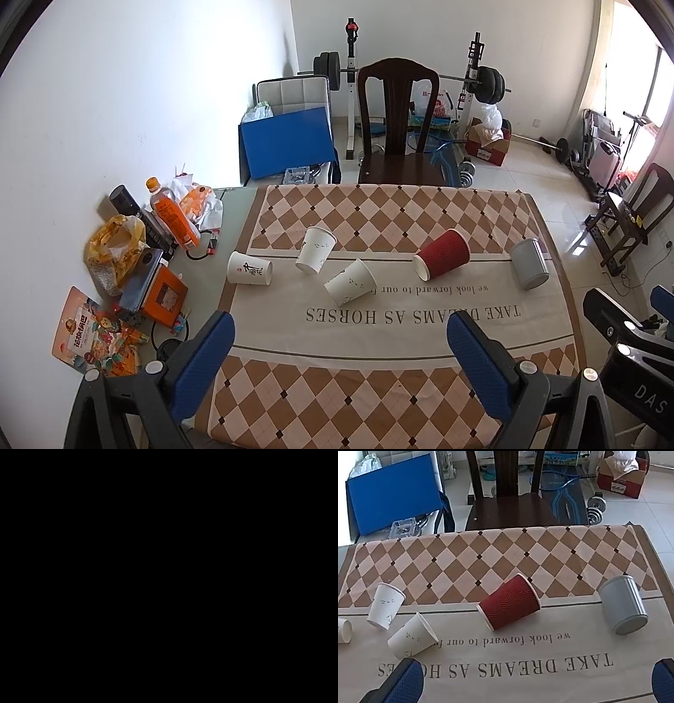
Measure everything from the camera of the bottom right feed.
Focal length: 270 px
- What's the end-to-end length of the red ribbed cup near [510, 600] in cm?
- 10.7 cm.
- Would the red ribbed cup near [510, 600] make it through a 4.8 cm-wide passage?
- No.
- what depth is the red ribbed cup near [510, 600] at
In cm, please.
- 51.8 cm.
